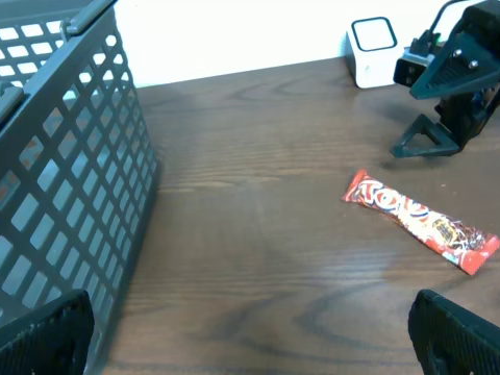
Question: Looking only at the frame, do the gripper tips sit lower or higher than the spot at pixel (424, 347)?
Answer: higher

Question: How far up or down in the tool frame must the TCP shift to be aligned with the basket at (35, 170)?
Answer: down by 2.2cm

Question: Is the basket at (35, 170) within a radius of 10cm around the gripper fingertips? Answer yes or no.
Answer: no

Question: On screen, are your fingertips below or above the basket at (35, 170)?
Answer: below

